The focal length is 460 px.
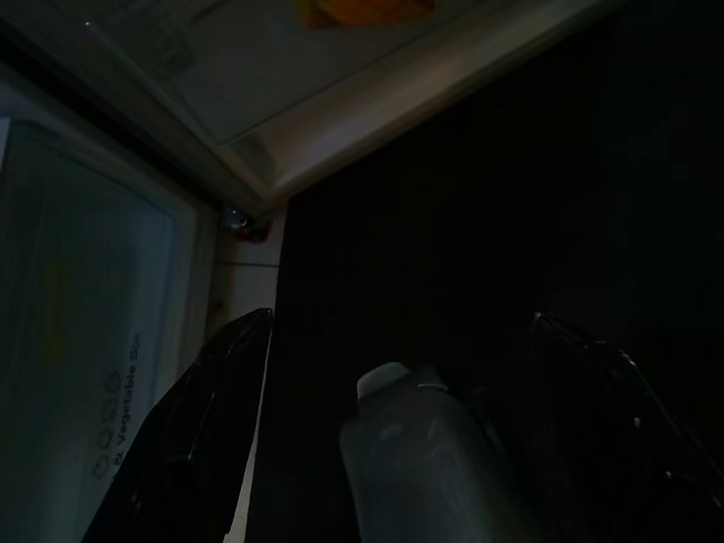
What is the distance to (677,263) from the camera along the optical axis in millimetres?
303

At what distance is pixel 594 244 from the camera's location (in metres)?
0.314

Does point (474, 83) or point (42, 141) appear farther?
point (474, 83)

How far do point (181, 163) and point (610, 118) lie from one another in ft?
1.003

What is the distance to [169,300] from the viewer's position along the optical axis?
1.042ft

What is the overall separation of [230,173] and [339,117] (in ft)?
0.308

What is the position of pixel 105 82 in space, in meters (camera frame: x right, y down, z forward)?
(-0.129, -0.093, 0.229)

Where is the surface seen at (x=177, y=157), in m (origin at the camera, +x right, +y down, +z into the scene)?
(-0.119, -0.071, 0.291)

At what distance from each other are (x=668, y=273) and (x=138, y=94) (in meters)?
0.338

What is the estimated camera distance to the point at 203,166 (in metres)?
0.299

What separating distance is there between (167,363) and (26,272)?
10.7 cm

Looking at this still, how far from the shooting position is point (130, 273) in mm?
295

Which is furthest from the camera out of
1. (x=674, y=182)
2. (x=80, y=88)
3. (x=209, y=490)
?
(x=674, y=182)

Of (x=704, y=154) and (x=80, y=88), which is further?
(x=704, y=154)

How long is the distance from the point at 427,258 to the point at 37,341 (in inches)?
9.22

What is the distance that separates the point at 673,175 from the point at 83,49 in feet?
1.187

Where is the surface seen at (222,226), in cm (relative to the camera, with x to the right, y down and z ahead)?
(-11.3, -3.4, 36.5)

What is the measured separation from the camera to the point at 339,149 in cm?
34.2

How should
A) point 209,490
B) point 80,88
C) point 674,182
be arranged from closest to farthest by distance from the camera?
point 209,490
point 80,88
point 674,182

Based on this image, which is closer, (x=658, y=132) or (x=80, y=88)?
(x=80, y=88)

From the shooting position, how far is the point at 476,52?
1.133 feet

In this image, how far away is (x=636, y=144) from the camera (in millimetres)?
329

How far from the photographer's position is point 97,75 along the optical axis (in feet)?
0.736
